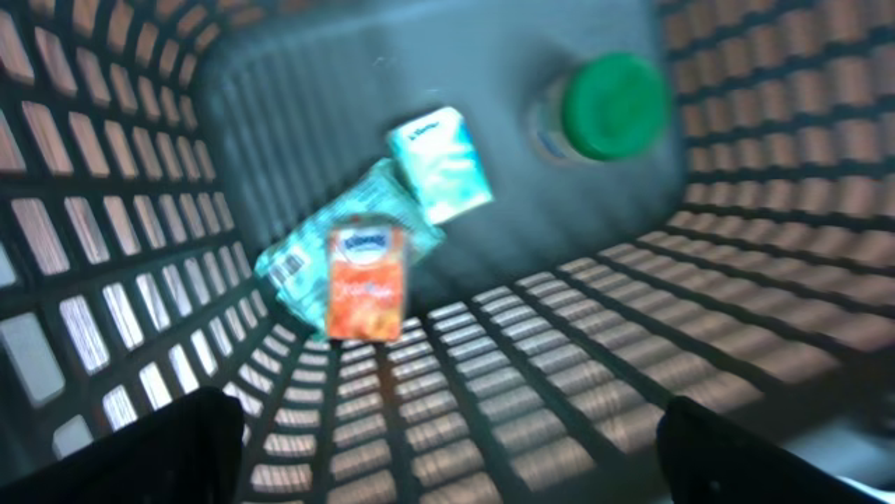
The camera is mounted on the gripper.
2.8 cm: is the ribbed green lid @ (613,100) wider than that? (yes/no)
yes

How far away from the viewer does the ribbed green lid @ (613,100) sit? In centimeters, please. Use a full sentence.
The picture puts the ribbed green lid @ (613,100) at a depth of 28.6 cm.

